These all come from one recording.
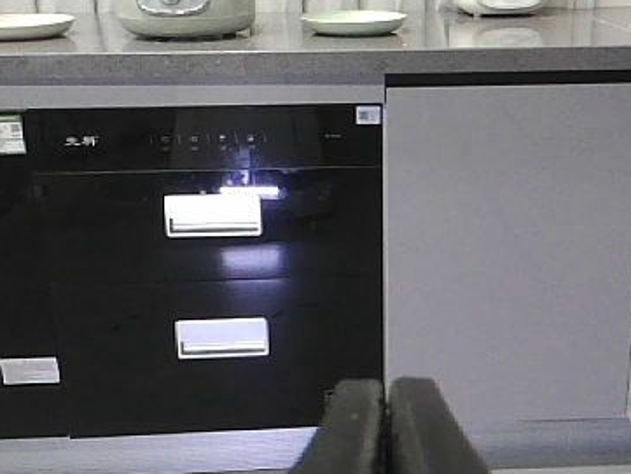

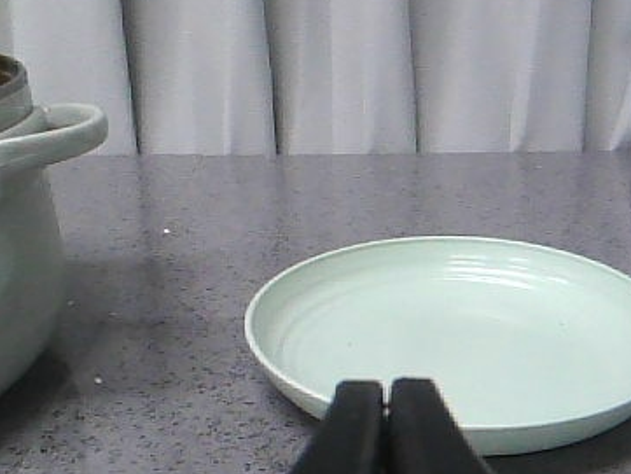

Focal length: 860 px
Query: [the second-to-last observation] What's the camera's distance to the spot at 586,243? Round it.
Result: 1.5 metres
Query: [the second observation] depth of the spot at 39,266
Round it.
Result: 0.4 metres
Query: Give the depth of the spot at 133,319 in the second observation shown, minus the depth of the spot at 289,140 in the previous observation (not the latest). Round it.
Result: -1.0 metres
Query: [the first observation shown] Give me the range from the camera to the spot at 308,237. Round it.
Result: 1.5 metres
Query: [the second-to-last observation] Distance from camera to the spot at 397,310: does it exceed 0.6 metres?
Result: Yes
